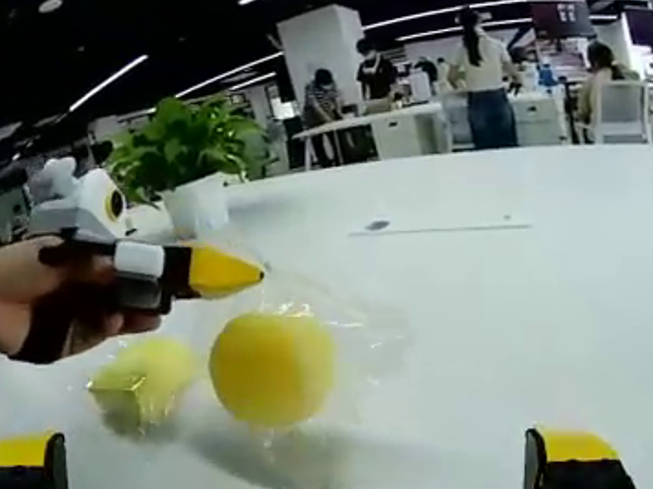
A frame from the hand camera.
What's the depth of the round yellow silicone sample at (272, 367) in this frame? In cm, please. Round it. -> 24 centimetres
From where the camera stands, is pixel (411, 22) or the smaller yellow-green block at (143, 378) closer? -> The smaller yellow-green block at (143, 378)
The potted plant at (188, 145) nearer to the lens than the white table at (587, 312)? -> Nope
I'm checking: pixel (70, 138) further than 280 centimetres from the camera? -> Yep
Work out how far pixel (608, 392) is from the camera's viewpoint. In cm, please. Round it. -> 21 centimetres
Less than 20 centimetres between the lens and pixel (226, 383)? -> Nope
